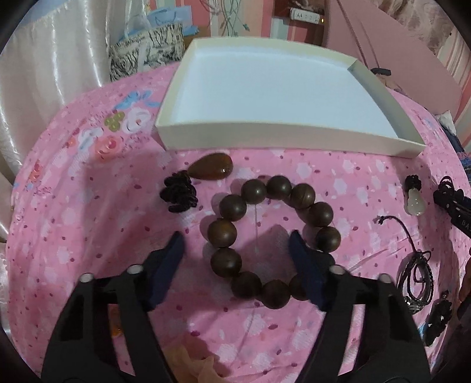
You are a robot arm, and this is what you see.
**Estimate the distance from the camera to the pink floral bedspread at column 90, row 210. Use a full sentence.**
From the lens, the pink floral bedspread is about 0.124 metres away.

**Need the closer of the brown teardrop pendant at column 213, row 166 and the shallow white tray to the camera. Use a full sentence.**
When the brown teardrop pendant at column 213, row 166 and the shallow white tray are compared by distance to the camera, the closer is the brown teardrop pendant.

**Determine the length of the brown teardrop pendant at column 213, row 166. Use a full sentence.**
End to end, the brown teardrop pendant at column 213, row 166 spans about 0.035 metres.

